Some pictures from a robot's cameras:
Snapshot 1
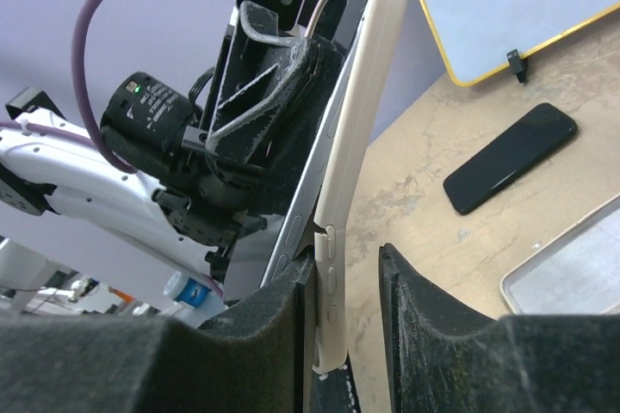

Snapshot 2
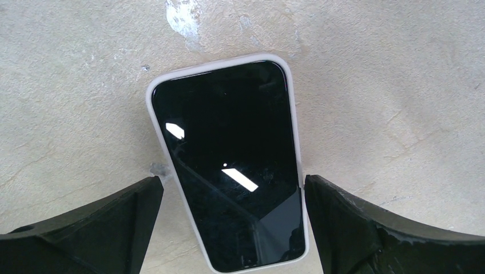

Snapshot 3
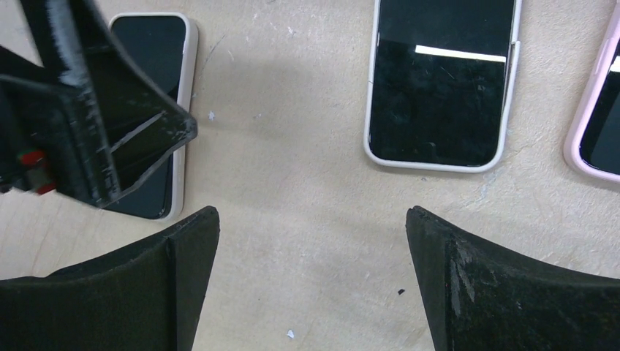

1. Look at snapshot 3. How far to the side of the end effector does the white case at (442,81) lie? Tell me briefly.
2.8 inches to the right, approximately.
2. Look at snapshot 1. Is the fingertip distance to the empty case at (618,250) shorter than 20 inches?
yes
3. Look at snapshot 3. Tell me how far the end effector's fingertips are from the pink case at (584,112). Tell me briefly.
Approximately 5.7 inches.
